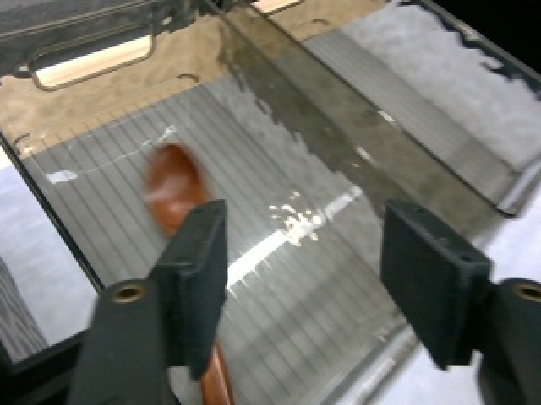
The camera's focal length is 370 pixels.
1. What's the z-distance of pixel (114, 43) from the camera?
24.9cm.
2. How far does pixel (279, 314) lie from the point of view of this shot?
That's 22.8cm.
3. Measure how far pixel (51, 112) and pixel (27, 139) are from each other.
About 2.4cm.
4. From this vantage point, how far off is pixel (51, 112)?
Pixel (51, 112) sits about 25.0cm away.
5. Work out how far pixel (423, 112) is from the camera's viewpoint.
Estimated at 35.6cm.
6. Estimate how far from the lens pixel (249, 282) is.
I'd estimate 23.4cm.
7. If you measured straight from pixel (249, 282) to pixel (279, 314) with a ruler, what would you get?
2.8cm
